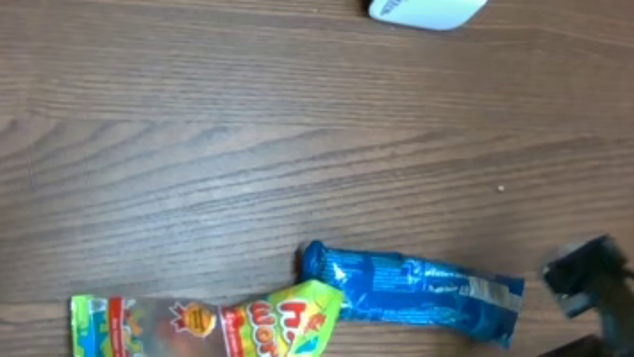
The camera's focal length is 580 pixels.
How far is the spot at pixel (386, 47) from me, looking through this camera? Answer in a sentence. The camera is separated from the spot at pixel (386, 47) by 19.5 inches.
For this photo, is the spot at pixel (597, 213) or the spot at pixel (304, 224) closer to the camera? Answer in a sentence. In this photo, of the spot at pixel (597, 213) and the spot at pixel (304, 224), the one closer to the camera is the spot at pixel (304, 224).
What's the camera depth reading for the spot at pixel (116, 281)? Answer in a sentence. From the viewpoint of this photo, the spot at pixel (116, 281) is 15.2 inches away.
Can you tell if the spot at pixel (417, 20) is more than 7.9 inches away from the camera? yep
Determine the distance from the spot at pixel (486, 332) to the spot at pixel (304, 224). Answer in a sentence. The actual distance between the spot at pixel (486, 332) and the spot at pixel (304, 224) is close to 6.3 inches.
